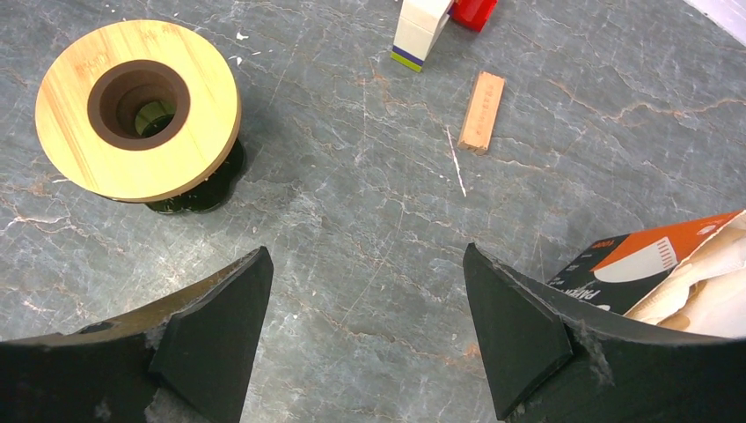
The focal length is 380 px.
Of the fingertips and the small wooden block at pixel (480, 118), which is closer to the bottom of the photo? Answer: the fingertips
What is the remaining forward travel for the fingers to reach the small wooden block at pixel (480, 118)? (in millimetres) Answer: about 201 millimetres
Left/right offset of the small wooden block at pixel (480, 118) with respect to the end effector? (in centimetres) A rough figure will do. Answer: 10 centimetres right
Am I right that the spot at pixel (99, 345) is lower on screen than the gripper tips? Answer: yes
